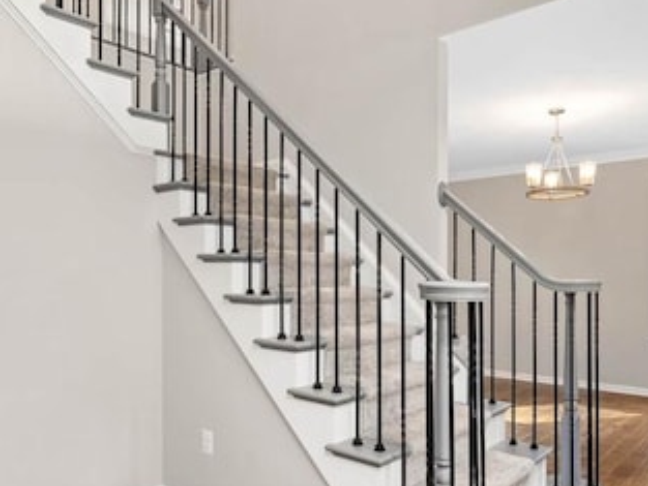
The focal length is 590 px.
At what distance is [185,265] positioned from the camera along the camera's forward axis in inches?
119

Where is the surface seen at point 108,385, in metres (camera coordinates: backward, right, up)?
(-2.96, -1.09, -0.73)

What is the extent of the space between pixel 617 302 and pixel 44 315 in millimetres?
5465

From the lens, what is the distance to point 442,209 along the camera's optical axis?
3.25 m

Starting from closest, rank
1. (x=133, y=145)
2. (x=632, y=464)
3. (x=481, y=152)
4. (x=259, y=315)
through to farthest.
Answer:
(x=259, y=315) → (x=133, y=145) → (x=632, y=464) → (x=481, y=152)

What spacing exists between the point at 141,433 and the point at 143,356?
0.41 m

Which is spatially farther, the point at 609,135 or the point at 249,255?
the point at 609,135

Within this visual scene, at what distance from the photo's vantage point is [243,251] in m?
3.06

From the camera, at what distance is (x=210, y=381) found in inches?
113

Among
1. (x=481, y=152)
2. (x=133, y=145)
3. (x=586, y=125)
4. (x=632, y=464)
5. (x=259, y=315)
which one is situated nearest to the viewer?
(x=259, y=315)

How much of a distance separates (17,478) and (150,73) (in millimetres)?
3684

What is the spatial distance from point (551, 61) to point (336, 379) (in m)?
2.41

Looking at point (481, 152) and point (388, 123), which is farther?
point (481, 152)

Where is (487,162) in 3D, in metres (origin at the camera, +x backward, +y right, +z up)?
(-6.68, 1.83, 0.88)

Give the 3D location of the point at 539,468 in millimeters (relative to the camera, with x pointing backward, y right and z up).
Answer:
(-2786, 1040, -1095)

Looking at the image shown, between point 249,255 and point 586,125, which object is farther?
point 586,125

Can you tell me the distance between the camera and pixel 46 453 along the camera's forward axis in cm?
272

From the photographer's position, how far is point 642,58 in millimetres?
3554

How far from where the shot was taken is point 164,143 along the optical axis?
10.6ft

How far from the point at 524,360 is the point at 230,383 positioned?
4.95 m

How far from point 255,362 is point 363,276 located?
1326 mm

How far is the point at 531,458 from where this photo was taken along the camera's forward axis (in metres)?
2.72

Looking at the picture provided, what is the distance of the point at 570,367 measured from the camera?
8.96ft
